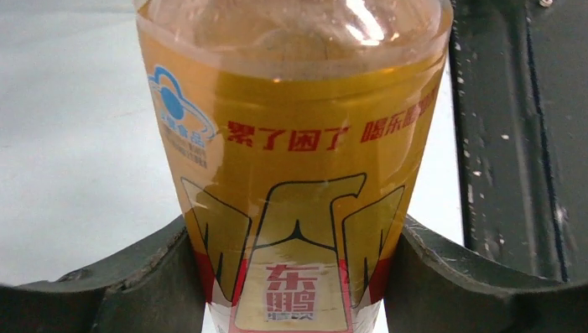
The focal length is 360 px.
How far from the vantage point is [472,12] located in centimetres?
31.9

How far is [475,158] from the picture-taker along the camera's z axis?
0.29 meters

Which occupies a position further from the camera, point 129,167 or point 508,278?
point 129,167

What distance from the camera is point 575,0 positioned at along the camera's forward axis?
0.30 metres

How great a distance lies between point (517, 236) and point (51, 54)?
0.51 metres

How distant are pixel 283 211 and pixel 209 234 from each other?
0.079ft

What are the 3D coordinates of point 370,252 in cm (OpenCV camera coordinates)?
(2.0, 2.2, 9.4)

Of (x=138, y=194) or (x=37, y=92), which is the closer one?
(x=138, y=194)

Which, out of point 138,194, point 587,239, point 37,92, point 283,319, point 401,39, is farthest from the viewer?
point 37,92

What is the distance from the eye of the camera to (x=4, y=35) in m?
0.45

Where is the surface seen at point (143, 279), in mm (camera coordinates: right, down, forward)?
(-34, 25, 81)

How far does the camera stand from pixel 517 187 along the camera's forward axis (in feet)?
0.90

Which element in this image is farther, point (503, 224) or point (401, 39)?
point (503, 224)

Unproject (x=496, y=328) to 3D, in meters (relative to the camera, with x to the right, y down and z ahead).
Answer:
(0.030, 0.024, 0.052)

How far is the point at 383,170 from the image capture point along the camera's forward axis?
0.07 meters

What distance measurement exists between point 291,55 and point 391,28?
0.02 metres

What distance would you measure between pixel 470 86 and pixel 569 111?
77 millimetres

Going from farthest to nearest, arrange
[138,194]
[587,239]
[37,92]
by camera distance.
[37,92] > [138,194] > [587,239]

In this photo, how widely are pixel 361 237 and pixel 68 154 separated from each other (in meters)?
0.39

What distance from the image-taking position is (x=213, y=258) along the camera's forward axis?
0.315 feet

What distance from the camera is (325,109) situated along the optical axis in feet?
0.20

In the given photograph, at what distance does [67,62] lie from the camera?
1.361 ft

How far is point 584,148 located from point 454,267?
0.887 feet
